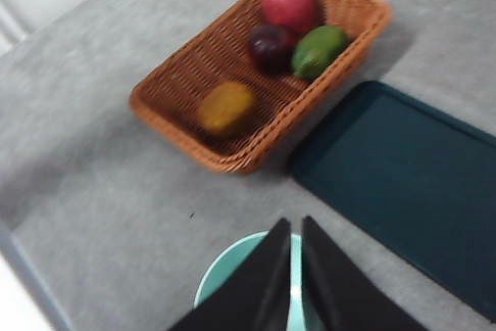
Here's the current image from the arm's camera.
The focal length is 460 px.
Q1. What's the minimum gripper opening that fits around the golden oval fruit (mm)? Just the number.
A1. 69

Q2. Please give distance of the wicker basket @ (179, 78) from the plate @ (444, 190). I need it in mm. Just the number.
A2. 338

